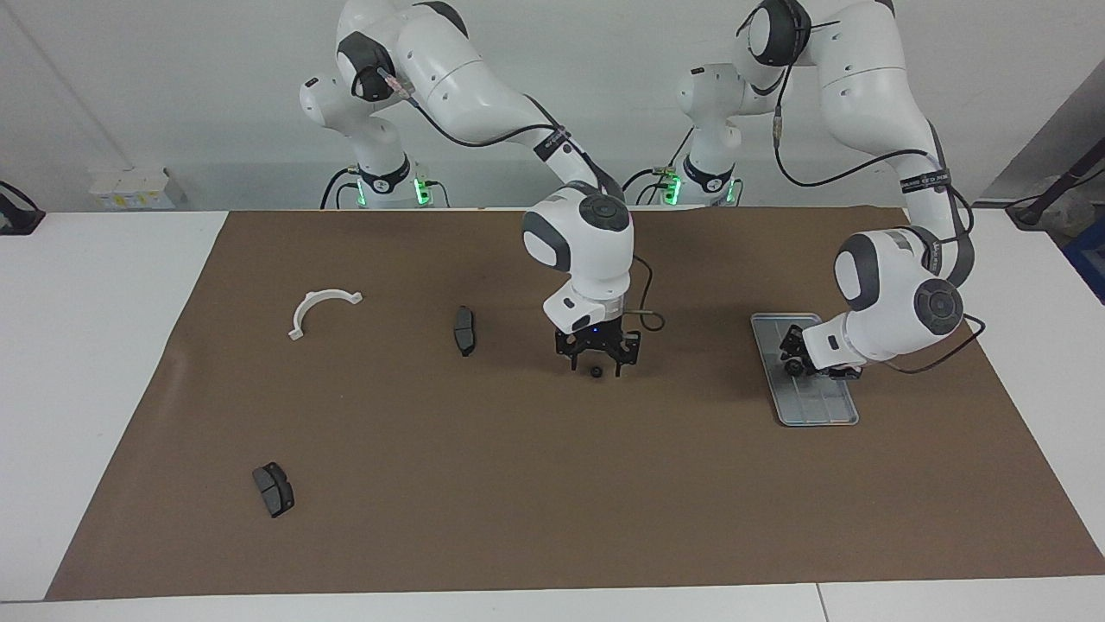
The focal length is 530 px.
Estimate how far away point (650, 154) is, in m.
1.925
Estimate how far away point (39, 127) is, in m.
1.706
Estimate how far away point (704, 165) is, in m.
1.287
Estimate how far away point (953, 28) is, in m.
1.588
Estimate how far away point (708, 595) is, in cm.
77.7
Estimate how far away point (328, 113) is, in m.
1.080
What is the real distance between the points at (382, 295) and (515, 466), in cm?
45.6
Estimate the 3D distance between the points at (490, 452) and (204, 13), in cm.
146.4
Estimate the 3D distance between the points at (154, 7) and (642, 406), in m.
1.658
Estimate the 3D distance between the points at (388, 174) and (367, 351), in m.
0.480
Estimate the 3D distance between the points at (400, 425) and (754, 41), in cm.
85.7
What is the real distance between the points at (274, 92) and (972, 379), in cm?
195.8
